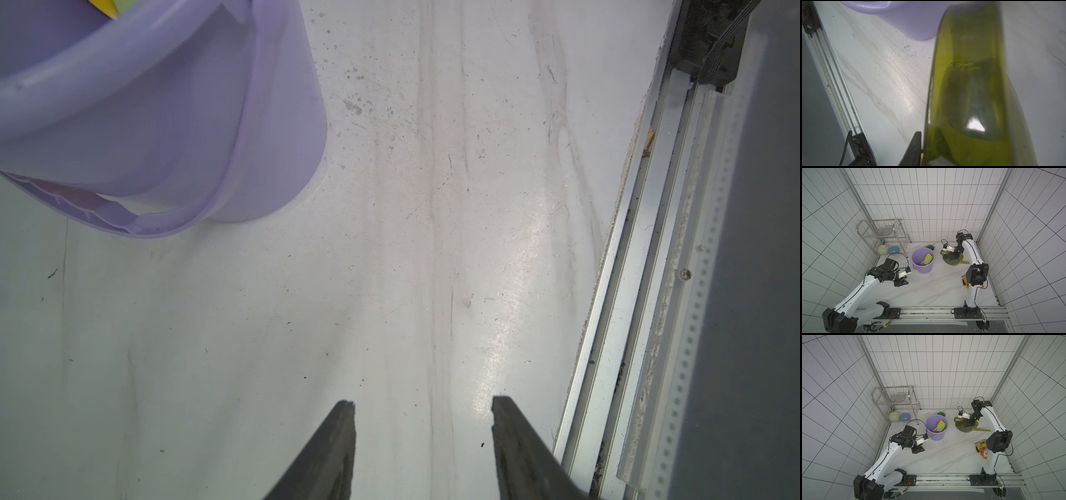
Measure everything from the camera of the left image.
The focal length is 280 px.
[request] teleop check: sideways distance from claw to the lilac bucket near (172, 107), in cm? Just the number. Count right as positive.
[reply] -9.1
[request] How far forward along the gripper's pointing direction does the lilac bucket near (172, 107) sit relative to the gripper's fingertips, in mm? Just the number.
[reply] 57
